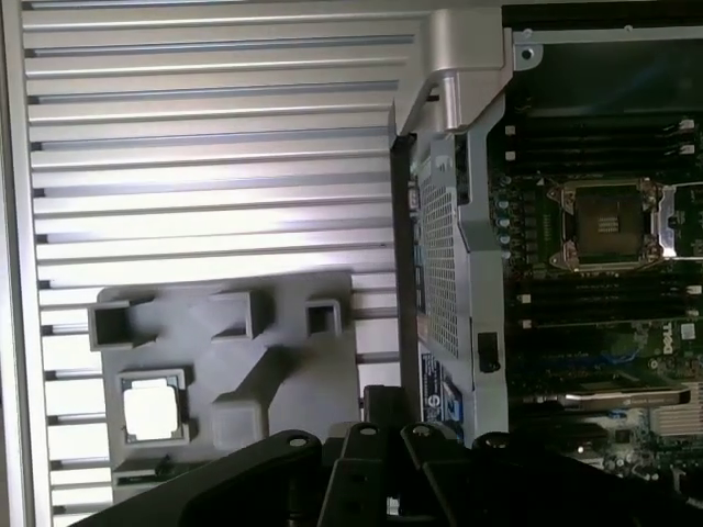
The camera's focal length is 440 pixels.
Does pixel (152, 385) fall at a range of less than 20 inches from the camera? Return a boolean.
true

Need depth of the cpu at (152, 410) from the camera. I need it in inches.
14.1 inches

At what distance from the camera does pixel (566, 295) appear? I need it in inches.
14.2 inches

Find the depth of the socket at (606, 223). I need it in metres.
0.361 metres

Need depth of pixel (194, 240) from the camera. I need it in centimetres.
37.8 centimetres

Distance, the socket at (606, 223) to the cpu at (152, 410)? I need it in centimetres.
41.1 centimetres

